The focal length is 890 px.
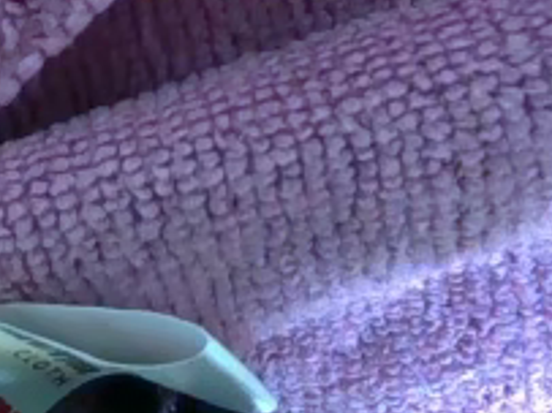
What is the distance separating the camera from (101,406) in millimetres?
84

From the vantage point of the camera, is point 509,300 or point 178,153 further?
point 509,300

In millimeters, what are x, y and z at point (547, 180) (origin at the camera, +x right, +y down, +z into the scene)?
(19, -2, 67)

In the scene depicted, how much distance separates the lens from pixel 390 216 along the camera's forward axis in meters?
0.067

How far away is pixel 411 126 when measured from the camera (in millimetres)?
65

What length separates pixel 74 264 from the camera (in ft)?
0.217

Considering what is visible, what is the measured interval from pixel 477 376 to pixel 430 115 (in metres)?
0.034

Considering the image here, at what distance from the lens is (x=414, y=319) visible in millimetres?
84

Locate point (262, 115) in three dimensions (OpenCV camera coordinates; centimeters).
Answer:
(-0.1, -0.7, 6.5)

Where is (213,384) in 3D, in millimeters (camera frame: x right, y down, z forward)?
(-6, 15, 79)

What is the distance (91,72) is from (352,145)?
0.023 metres

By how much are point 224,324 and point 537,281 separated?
0.030 meters

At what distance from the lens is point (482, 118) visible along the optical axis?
0.212ft

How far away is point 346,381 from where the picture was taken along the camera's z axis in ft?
0.285

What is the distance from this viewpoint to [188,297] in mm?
70

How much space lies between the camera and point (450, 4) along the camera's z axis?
6.8cm

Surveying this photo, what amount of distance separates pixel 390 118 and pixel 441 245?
0.011 metres

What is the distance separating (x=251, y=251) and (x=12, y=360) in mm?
24

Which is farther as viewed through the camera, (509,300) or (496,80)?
(509,300)
